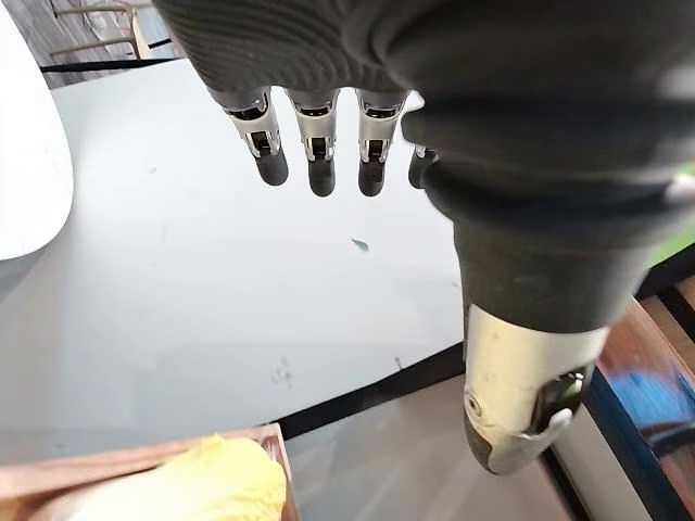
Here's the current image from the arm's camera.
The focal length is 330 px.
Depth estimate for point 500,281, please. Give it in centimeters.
7.4
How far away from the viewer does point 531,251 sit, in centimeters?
6.5
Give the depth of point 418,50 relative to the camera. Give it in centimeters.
5.5
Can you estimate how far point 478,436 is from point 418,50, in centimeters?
10.8
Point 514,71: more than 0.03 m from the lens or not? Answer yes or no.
Yes.
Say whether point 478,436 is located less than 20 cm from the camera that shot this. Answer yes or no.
Yes.
